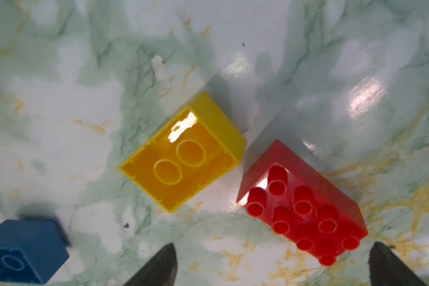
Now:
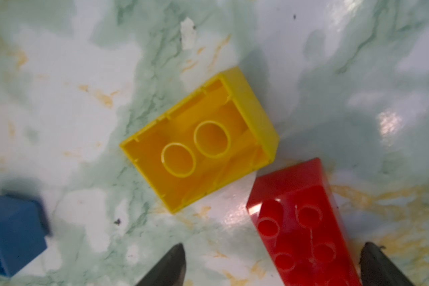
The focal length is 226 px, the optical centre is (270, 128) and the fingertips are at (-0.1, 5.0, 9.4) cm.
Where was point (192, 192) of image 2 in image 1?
[182, 194]
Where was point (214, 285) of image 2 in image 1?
[216, 263]
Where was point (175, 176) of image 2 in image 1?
[167, 185]
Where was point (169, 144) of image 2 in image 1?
[158, 161]
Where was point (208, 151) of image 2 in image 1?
[189, 162]
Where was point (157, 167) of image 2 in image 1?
[152, 180]
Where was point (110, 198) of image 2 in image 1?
[116, 207]
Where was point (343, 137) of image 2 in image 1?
[298, 131]
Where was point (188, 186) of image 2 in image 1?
[178, 191]
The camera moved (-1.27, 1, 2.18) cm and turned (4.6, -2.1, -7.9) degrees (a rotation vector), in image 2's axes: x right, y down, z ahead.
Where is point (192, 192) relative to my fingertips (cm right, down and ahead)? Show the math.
Match in image 1: (182, 194)
Lens distortion: small, but non-square pixels can throw off triangulation
Depth ≈ 8.5 cm
Right of the camera = (x - centre x) · depth / focal length = (192 - 270) · 8.5 / 226 = -2.9 cm
Down from the camera = (y - centre y) · depth / focal length = (192 - 128) · 8.5 / 226 = 2.4 cm
Offset = (right, down, depth) - fingertips = (-2.9, 2.4, 8.5) - (-0.1, 5.0, 9.4) = (-2.8, -2.6, -0.9) cm
Would the fingertips close on that exact spot? no
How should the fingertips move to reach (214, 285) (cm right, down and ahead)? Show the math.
Match in image 1: (216, 263)
Lens distortion: small, but non-square pixels can throw off triangulation
Depth ≈ 13.2 cm
Right of the camera ≈ -3.3 cm
Down from the camera ≈ 8.7 cm
Offset = (right, down, depth) - fingertips = (-3.3, 8.7, 13.2) - (-0.1, 5.0, 9.4) = (-3.2, 3.7, 3.8) cm
Would the fingertips close on that exact spot? no
